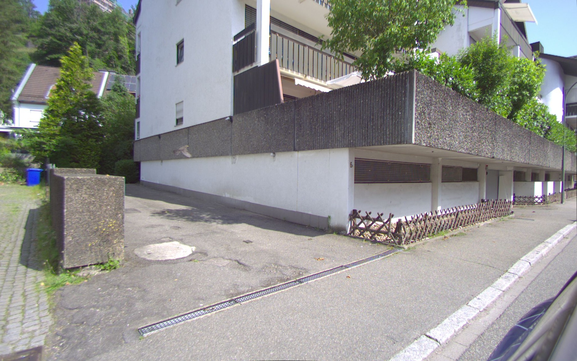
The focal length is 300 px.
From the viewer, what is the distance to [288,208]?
827 cm

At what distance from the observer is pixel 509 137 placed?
32.3 ft

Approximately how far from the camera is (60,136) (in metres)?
19.4

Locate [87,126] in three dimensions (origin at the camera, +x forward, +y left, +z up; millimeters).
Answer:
(20624, 13601, 3332)

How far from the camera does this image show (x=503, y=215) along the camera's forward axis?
10837mm

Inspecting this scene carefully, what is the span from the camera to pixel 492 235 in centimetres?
720

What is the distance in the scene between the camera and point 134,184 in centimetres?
1884

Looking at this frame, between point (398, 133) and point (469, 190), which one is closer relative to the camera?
point (398, 133)

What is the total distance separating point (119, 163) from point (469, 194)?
19.6m

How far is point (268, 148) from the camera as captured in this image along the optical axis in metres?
8.82

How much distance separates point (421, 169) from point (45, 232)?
9.64 metres

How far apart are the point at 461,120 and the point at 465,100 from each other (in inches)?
24.4

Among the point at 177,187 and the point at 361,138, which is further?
the point at 177,187

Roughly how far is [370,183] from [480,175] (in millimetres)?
8820

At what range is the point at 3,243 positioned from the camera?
17.3ft

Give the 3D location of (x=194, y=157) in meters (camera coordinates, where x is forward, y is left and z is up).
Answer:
(12.85, 3.89, 0.81)

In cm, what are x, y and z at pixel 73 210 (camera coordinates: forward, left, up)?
(390, 276, -42)

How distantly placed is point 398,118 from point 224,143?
6.67 m

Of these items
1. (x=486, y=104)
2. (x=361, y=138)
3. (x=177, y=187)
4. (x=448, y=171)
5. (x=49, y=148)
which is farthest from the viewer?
(x=49, y=148)

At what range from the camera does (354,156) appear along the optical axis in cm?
735

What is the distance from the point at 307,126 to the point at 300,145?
526mm

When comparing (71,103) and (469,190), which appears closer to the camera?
(469,190)

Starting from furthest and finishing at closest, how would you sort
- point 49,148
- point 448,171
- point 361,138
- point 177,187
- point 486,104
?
point 49,148, point 177,187, point 448,171, point 486,104, point 361,138
